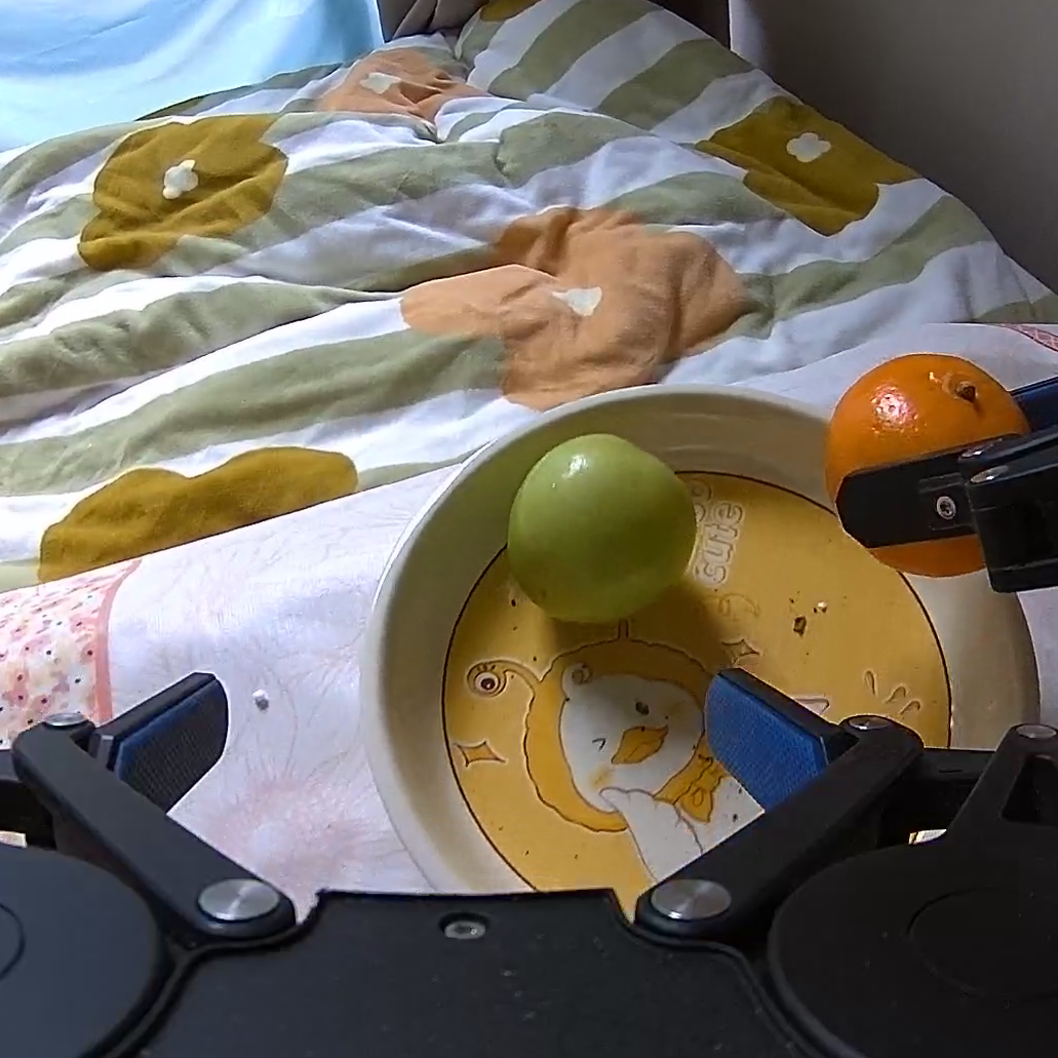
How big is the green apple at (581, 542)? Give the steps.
Physical size ≈ 5.6 cm
Edges: (523, 591), (670, 469)
Size in the image = sqrt((670 - 523)^2 + (591 - 469)^2) = 191 px
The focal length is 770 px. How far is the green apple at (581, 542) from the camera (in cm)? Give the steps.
Distance from the camera = focal length * physical size / size in the image = 770 * 5.6 / 191 = 22.6 cm
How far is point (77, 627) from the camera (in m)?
0.27
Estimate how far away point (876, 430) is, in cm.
16.8
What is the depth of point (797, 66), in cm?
103.0
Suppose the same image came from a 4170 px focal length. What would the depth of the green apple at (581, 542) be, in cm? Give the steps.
Distance from the camera = focal length * physical size / size in the image = 4170 * 5.6 / 191 = 122.3 cm
